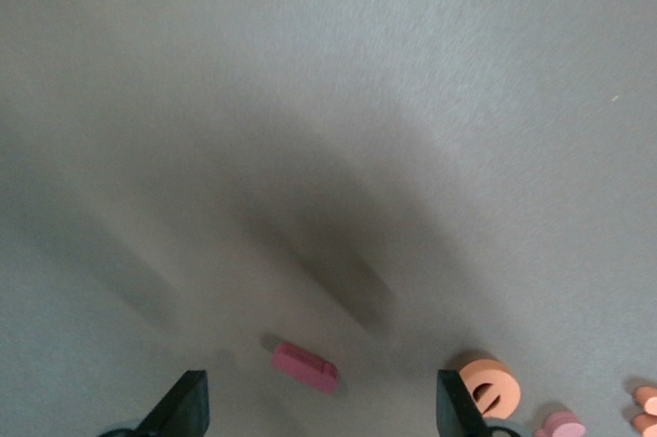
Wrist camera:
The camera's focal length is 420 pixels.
The distance separating the pink letter seen at (561, 431) from the fingertips is ten centimetres.
